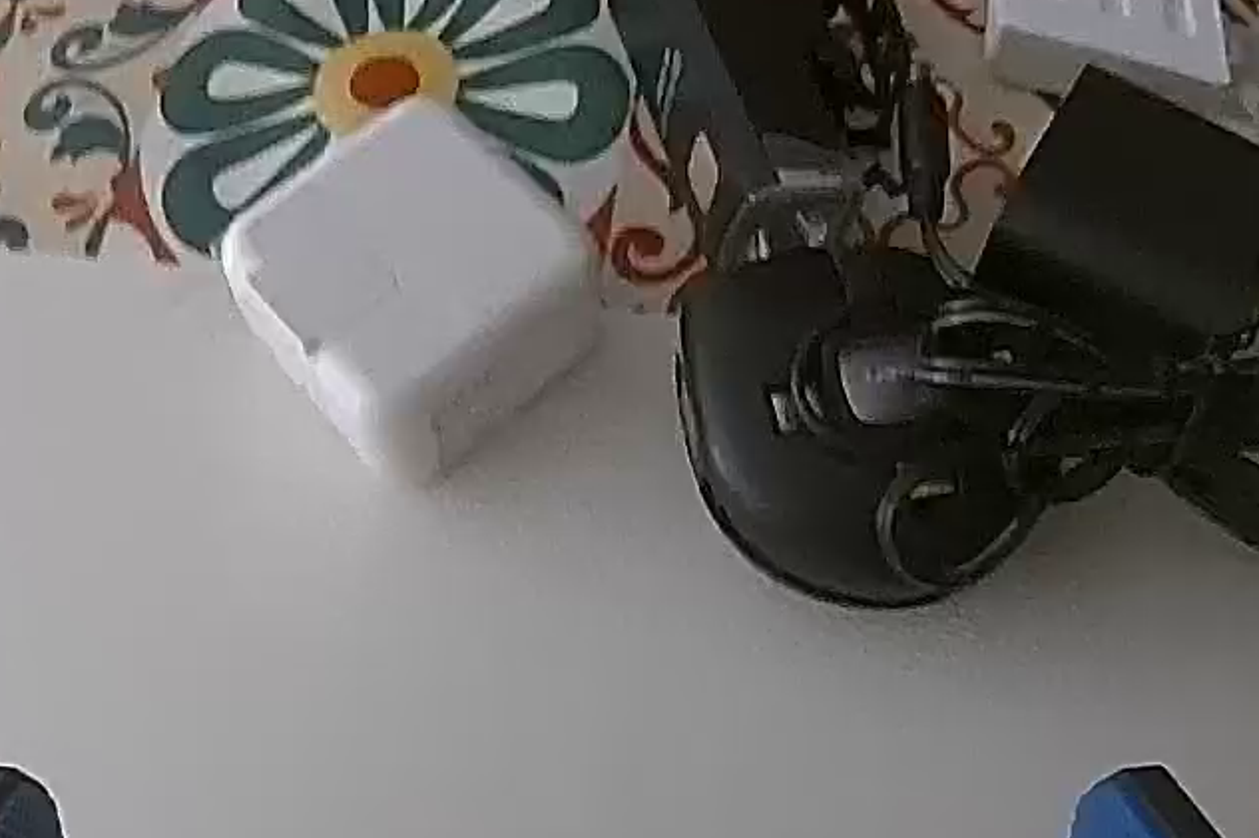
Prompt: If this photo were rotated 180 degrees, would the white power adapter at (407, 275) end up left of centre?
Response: No

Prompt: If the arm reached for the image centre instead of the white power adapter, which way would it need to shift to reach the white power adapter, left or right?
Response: Left

